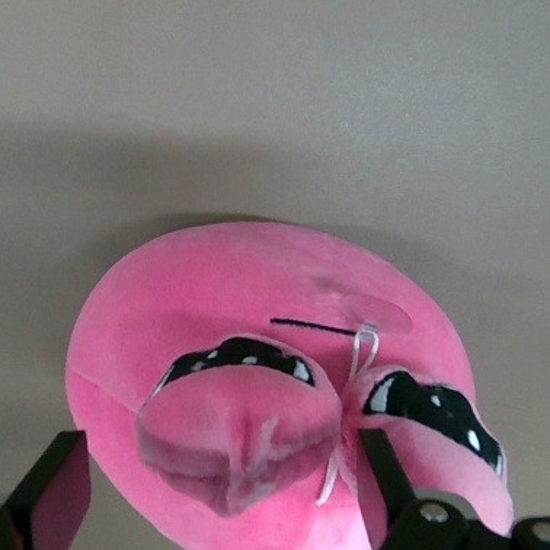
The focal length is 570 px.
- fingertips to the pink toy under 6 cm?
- Yes.
